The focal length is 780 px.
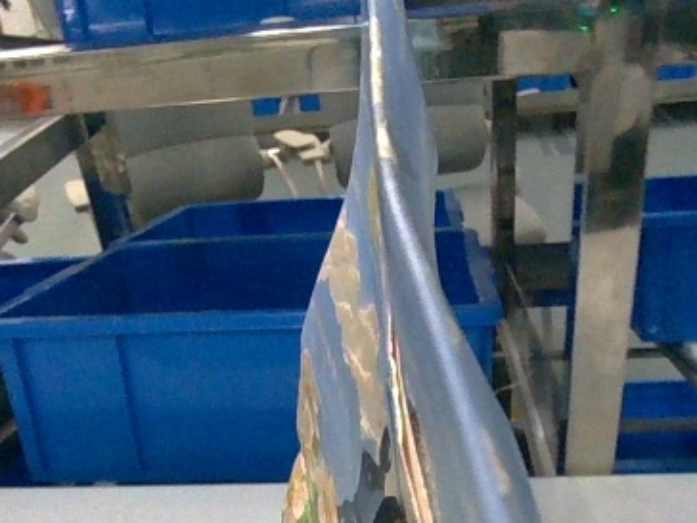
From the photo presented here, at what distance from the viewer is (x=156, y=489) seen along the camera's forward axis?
2.073ft

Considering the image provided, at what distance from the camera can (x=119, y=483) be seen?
2.417 feet

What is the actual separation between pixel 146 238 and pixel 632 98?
820 millimetres

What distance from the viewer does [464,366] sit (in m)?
0.074

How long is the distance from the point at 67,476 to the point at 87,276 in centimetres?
26.4

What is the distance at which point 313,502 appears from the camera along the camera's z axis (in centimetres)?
16.4

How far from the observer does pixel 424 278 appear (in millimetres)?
82

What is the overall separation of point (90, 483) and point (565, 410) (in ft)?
1.514

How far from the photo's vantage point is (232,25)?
74.8 centimetres

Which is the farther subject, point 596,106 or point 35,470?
point 35,470

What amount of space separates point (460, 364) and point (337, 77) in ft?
1.421

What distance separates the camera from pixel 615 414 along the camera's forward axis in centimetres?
57.5

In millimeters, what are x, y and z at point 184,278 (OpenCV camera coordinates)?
(-211, 23, 1011)

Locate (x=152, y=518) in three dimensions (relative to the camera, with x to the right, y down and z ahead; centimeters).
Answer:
(-15.7, 20.6, 60.2)

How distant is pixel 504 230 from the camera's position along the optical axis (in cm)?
124.8

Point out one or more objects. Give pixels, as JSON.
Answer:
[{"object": "bag", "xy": [370, 317]}]
